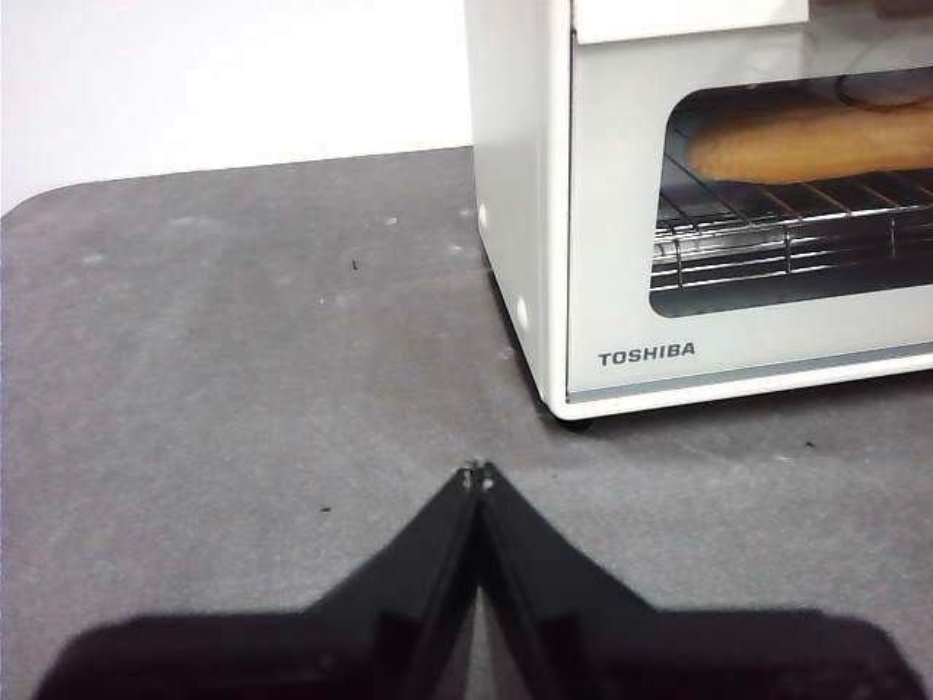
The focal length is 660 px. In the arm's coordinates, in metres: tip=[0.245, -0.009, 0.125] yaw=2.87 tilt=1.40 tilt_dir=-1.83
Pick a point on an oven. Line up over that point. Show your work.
Oven: at (526, 175)
Where the gripper would land: below the image
Gap right in the image ~ 0.019 m
Gap up in the image ~ 0.166 m
Image right, in the arm's axes = (cos(yaw), sin(yaw)) = (cos(2.87), sin(2.87)) = (-0.963, 0.268)
Image up, in the arm's axes = (-sin(yaw), cos(yaw)) = (-0.268, -0.963)
Move = gap right * image right + gap up * image up = 0.019 * (-0.963, 0.268) + 0.166 * (-0.268, -0.963) = (-0.063, -0.155) m
Target = tip + move = (0.245, -0.009) + (-0.063, -0.155) = (0.182, -0.164) m
Distance to move = sqrt((-0.063)**2 + (-0.155)**2) = 0.167 m
Lined up before moving (within 0.02 m)? 0.167 >= 0.02, so no
